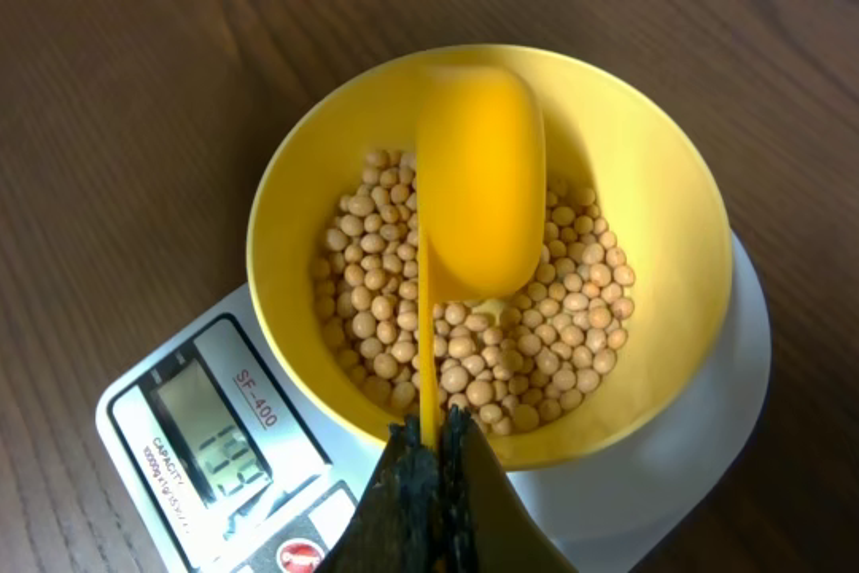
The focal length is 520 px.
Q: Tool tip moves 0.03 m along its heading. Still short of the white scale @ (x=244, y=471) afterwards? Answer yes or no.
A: Yes
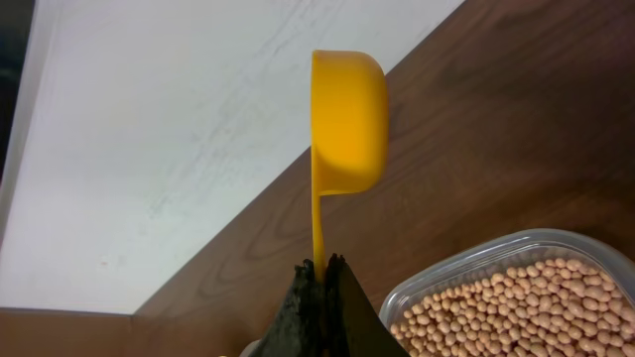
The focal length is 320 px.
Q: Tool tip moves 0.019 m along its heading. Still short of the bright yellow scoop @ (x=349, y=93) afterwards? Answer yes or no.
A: Yes
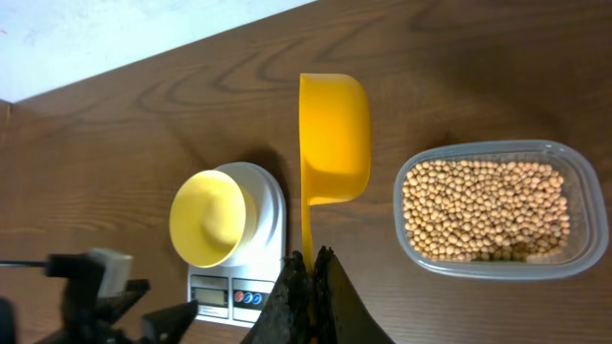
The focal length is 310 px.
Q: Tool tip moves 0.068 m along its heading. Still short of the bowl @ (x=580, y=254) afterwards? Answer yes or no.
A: Yes
